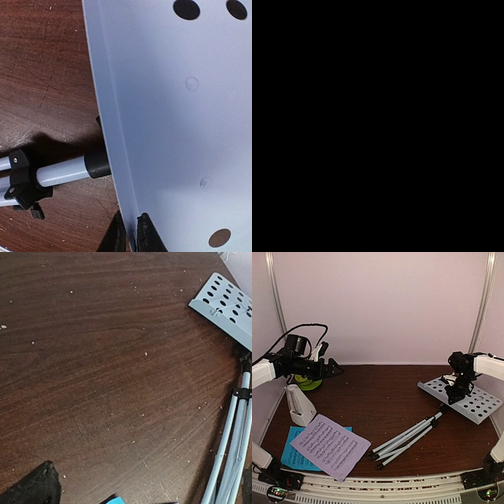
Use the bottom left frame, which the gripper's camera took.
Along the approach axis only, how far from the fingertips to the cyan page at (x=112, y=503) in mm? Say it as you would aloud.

one hundred five millimetres

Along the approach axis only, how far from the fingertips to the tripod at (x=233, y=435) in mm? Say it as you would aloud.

two hundred sixty-seven millimetres

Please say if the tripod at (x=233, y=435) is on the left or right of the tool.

right

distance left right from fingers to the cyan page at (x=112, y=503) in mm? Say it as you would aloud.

fifty-six millimetres to the left

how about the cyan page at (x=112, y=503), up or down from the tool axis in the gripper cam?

down

